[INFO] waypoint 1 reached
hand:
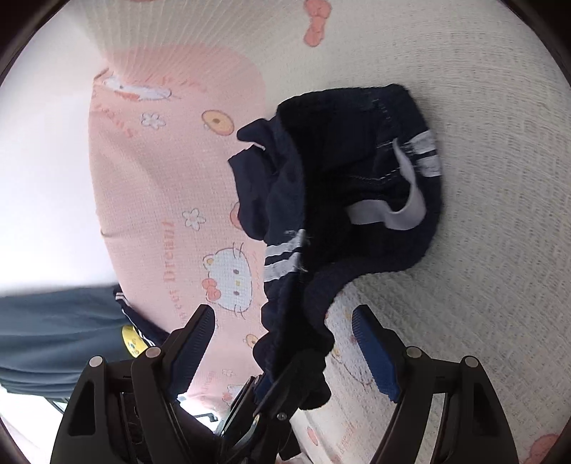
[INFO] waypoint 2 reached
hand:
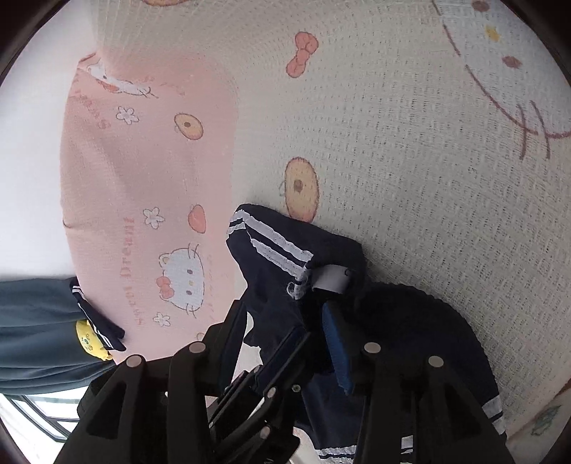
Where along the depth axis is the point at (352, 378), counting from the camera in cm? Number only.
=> 6.1
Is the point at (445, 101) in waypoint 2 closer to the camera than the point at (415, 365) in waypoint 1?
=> no
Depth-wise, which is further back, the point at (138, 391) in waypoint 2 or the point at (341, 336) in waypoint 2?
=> point at (341, 336) in waypoint 2
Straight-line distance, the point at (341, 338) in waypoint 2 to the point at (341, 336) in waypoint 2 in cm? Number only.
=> 0.2
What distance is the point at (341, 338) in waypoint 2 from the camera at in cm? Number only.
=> 8.2
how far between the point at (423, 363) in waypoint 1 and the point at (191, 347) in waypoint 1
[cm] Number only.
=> 9.1
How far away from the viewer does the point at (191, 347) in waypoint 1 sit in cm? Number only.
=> 7.8
